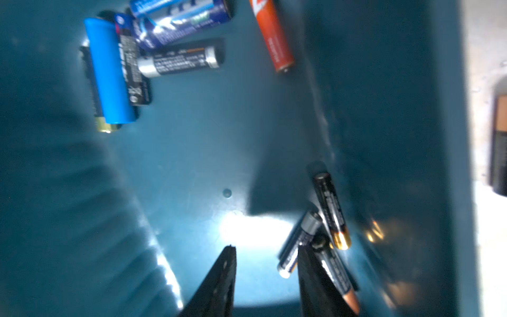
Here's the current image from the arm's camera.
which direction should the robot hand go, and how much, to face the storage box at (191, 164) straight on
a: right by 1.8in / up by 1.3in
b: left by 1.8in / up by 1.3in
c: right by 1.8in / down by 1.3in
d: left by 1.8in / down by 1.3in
b
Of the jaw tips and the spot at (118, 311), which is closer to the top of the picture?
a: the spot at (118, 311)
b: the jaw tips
b
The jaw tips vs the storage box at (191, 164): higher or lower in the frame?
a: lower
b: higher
a
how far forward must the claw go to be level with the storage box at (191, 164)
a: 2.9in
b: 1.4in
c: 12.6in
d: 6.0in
b
